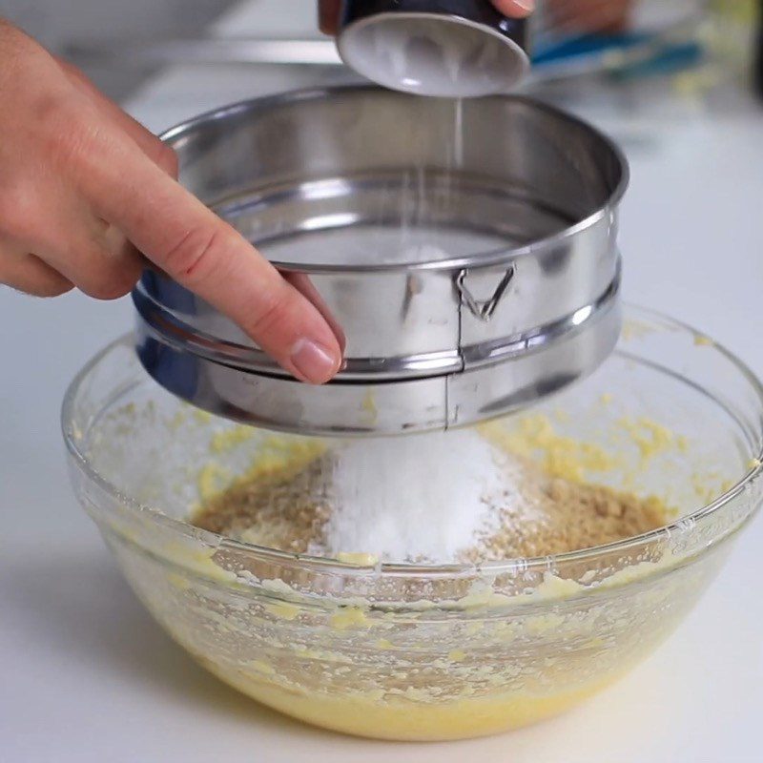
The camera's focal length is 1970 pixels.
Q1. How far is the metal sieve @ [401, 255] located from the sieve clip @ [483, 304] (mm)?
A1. 101

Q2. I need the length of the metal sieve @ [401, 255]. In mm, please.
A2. 160

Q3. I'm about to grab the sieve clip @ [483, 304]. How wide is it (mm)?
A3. 18

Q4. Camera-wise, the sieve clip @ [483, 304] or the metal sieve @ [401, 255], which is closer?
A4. sieve clip

